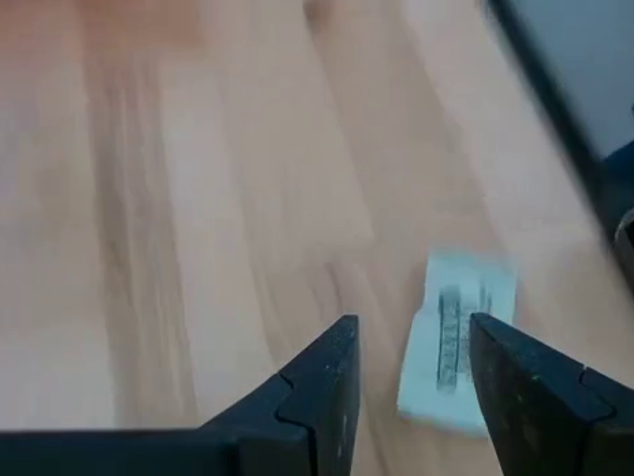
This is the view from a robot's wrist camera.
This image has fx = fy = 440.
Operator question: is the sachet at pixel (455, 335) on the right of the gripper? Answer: yes
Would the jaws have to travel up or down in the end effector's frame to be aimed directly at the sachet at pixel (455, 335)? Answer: down
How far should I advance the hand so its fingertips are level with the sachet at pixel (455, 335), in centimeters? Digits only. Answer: 3.9
